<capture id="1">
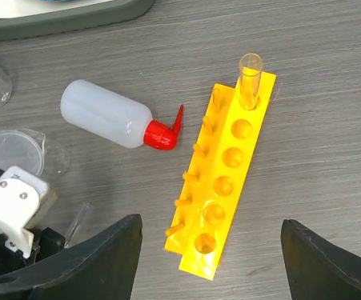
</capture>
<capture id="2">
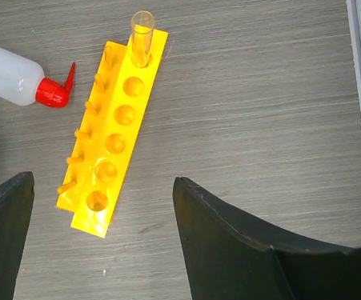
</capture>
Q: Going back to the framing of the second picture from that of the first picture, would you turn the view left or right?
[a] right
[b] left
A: a
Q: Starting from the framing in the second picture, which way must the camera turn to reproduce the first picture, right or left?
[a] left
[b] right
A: a
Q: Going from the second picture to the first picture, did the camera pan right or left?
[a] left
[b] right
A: a
